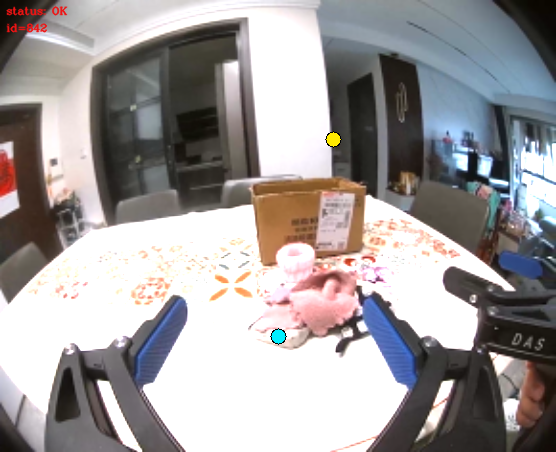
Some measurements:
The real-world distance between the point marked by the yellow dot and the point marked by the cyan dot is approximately 4.176 meters.
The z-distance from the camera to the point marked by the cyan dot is 0.251 meters.
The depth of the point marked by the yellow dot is 3.736 meters.
